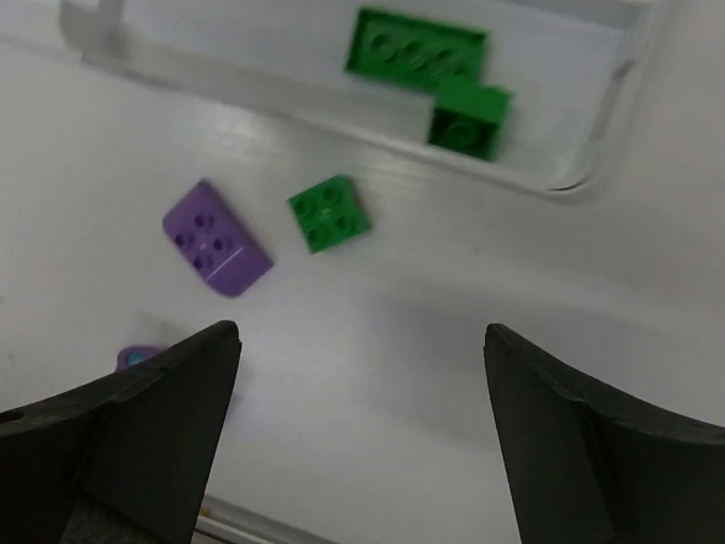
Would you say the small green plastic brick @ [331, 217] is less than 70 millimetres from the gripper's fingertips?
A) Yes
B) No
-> B
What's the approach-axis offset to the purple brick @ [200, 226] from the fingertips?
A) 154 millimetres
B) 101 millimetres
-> B
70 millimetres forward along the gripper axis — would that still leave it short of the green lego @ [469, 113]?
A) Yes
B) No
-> A
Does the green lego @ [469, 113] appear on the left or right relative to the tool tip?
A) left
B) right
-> B
